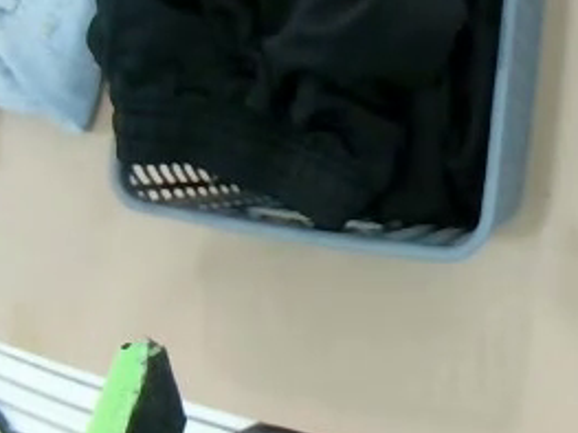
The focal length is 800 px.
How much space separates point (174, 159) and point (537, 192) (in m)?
0.218

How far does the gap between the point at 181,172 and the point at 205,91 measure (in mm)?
102

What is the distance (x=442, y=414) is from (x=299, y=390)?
102mm

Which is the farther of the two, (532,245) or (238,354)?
(238,354)

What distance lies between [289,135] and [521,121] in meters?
0.129

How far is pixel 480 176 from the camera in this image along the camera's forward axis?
1.361 feet

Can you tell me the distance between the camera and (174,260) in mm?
592

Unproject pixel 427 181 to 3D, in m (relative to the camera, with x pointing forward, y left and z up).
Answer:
(0.407, -0.071, 0.018)

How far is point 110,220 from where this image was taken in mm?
618

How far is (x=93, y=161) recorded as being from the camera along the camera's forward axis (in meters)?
0.625

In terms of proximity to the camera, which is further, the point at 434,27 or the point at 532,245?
the point at 532,245

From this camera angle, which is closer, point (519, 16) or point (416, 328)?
point (519, 16)

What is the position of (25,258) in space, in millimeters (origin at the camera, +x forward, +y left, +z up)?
(662, 227, -38)

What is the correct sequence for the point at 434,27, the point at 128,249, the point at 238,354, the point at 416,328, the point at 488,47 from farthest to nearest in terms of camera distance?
1. the point at 128,249
2. the point at 238,354
3. the point at 416,328
4. the point at 488,47
5. the point at 434,27

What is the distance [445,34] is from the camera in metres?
0.348

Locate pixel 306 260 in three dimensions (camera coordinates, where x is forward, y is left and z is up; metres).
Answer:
(0.542, -0.011, -0.030)

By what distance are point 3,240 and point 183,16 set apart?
0.368m

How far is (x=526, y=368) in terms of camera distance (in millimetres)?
478

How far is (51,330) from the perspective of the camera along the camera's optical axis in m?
0.651

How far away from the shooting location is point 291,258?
1.798 feet

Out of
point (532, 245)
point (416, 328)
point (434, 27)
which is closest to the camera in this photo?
point (434, 27)

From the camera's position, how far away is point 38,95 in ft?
1.945

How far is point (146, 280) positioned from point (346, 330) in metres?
0.166
